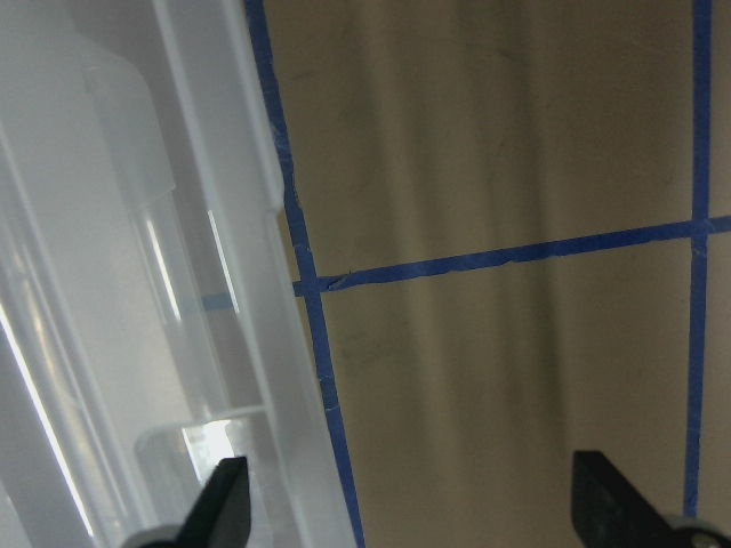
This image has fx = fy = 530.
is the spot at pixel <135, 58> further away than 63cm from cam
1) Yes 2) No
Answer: 2)
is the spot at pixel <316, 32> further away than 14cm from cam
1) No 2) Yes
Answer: 2)
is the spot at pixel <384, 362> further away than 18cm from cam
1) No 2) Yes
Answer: 2)
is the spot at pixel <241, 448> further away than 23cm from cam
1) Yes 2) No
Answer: 1)
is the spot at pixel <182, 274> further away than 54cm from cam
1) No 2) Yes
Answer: 1)
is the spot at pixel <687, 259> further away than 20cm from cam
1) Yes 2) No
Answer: 1)
